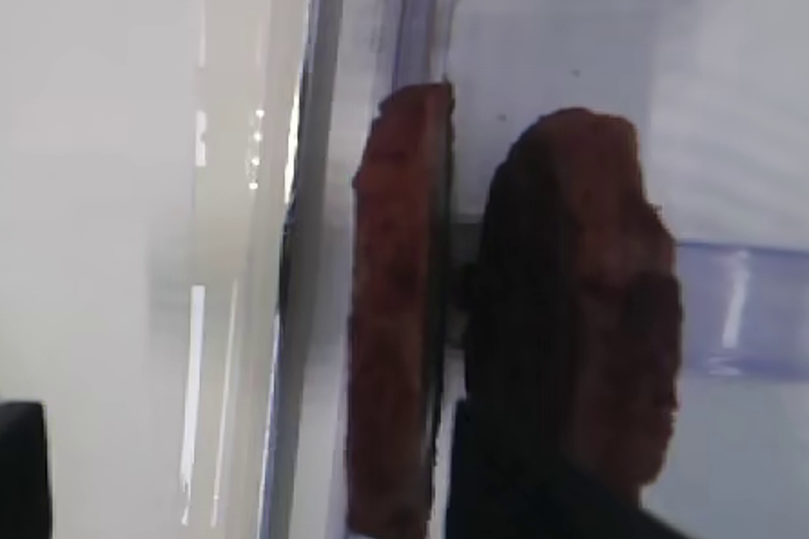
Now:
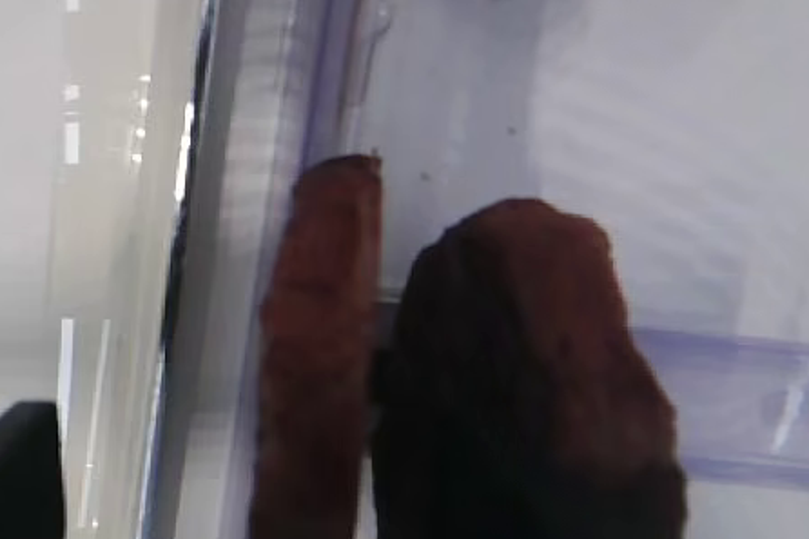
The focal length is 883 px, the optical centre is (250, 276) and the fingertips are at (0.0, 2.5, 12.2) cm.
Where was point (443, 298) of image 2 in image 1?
[509, 199]
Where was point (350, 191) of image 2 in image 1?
[421, 95]
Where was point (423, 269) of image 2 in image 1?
[496, 185]
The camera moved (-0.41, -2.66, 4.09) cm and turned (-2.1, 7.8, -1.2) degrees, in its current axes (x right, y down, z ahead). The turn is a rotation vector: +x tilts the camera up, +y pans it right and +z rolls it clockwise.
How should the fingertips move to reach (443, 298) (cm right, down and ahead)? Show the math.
Same point in image 1: (509, 199)
Lens distortion: small
Corrected for the turn = (509, 199) rotated by (2.1, -7.8, 1.2) degrees = (385, 173)
Parallax in y = 173 - 298 = -125 px
Pixels from centre = 173 - 276 = -103 px
Depth = (focal length * move down - pixels from centre * move ahead) / parallax = (883 * (-2.66) - (-103) * 4.09) / (-125) = (-2348.78 - (-421.27)) / (-125) = -1927.51 / (-125) = 15.4 cm
Right of the camera = (x - centre x) * depth / focal length = (443 - 250) * 15.4 / 883 = 3.4 cm
Down from the camera = (y - centre y) * depth / focal length = (298 - 276) * 15.4 / 883 = 0.4 cm
Offset = (right, down, depth) - fingertips = (3.4, 0.4, 15.4) - (0.0, 2.5, 12.2) = (3.4, -2.1, 3.2) cm
Between the fingers? no
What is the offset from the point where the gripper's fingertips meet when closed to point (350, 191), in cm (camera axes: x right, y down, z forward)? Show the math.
Same point in image 1: (421, 95)
Lens distortion: small
Corrected for the turn = (421, 95) rotated by (2.1, -7.8, 1.2) degrees = (304, 67)
Parallax in y = 67 - 191 = -124 px
Pixels from centre = 67 - 276 = -209 px
Depth = (focal length * move down - pixels from centre * move ahead) / parallax = (883 * (-2.66) - (-209) * 4.09) / (-124) = (-2348.78 - (-854.81)) / (-124) = -1493.97 / (-124) = 12.0 cm
Right of the camera = (x - centre x) * depth / focal length = (350 - 250) * 12.0 / 883 = 1.4 cm
Down from the camera = (y - centre y) * depth / focal length = (191 - 276) * 12.0 / 883 = -1.2 cm
Offset = (right, down, depth) - fingertips = (1.4, -1.2, 12.0) - (0.0, 2.5, 12.2) = (1.4, -3.7, -0.2) cm
Between the fingers? no
